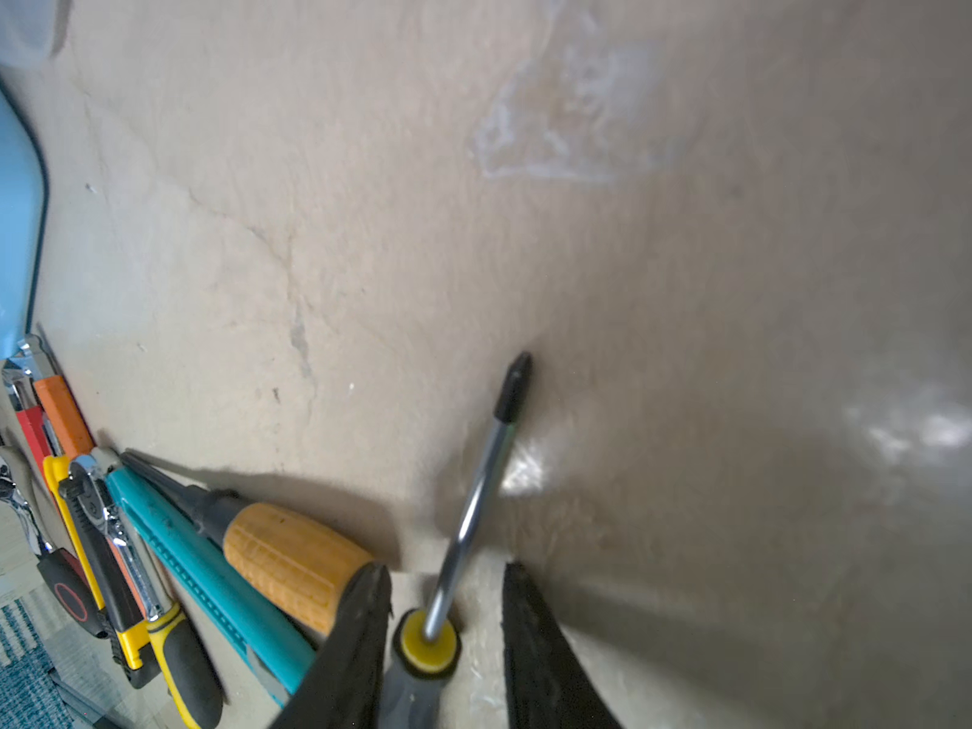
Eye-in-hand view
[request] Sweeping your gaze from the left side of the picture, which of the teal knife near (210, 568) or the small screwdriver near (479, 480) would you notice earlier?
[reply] the teal knife
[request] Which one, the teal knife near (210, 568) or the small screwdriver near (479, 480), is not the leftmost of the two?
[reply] the small screwdriver
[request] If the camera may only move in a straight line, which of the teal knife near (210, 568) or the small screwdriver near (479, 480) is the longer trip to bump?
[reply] the teal knife
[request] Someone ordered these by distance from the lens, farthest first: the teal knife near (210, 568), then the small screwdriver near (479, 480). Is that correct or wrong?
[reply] correct
